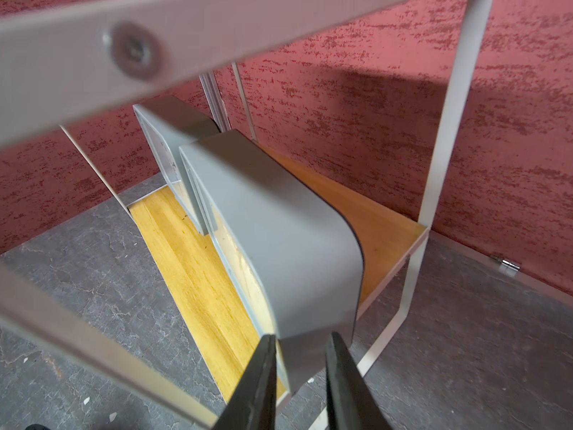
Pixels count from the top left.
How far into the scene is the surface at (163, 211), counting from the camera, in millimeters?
Around 300 mm.
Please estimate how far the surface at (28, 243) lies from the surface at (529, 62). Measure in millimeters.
Around 939 mm.
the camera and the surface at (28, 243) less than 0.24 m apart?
No.
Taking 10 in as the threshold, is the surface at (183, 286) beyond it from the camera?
No.
